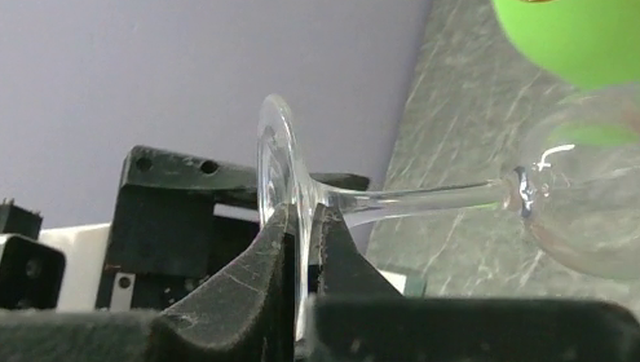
depth from camera for pixel (543, 265)
570 millimetres

What's the distance to pixel (422, 180) from the camera position?
783 millimetres

Is pixel (230, 225) more distant from the camera than 660 millimetres?
no

How far back from the lens is pixel (29, 91)?
671 millimetres

